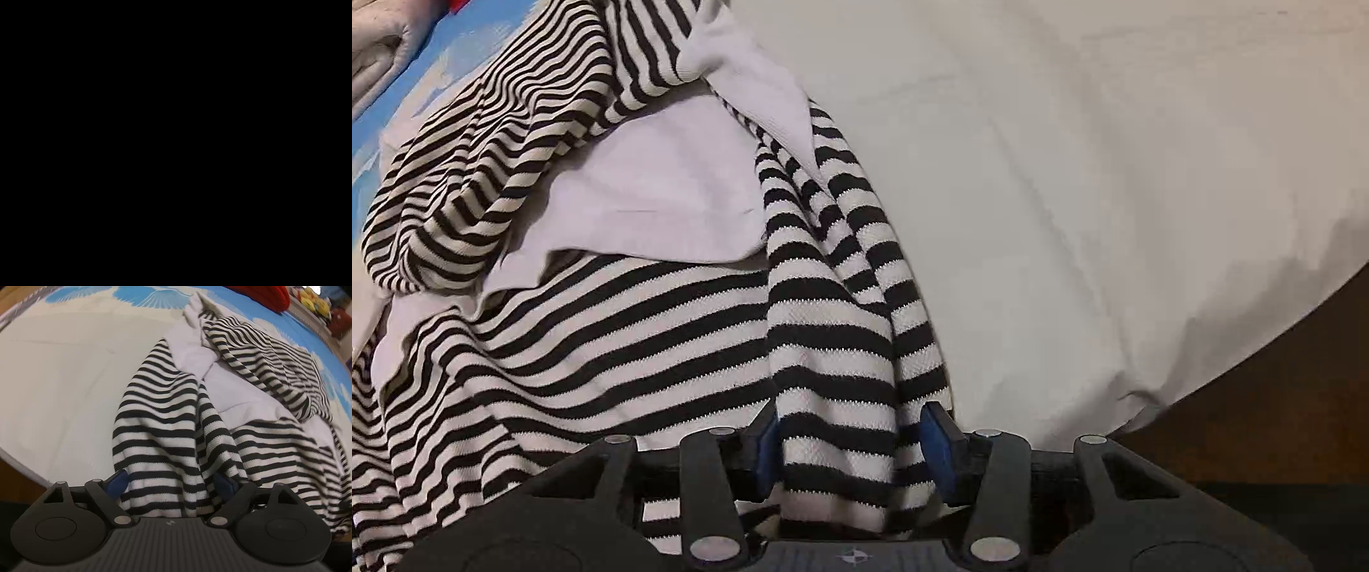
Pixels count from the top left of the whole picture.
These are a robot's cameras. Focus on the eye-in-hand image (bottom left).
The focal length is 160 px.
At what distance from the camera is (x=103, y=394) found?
0.19 meters

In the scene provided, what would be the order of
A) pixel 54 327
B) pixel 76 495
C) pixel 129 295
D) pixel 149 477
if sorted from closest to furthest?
1. pixel 76 495
2. pixel 149 477
3. pixel 54 327
4. pixel 129 295

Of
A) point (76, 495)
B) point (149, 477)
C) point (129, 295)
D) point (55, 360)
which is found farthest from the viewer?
point (129, 295)

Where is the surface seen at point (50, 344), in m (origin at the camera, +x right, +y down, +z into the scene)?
(-0.229, -0.166, 0.210)

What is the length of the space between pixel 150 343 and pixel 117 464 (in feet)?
0.66

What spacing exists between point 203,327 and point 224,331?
0.05m

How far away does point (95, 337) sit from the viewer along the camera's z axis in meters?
0.23

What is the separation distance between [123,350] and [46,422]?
0.508ft

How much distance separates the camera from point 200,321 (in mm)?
284

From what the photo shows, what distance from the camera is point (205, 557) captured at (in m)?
0.04

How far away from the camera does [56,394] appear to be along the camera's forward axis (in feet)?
0.58

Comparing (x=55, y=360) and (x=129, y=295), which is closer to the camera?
(x=55, y=360)

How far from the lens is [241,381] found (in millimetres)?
230

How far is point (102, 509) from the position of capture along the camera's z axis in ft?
0.21

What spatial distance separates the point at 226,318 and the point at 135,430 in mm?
293

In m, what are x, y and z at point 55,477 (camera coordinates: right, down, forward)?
(-0.126, 0.048, 0.140)

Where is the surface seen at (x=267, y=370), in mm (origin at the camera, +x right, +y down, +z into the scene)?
(155, -101, 220)

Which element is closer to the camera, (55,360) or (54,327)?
(55,360)

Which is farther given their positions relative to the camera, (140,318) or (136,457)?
(140,318)

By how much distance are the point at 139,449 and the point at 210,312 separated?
369mm

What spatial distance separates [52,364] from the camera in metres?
0.19

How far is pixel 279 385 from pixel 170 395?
171mm

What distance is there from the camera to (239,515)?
62 mm
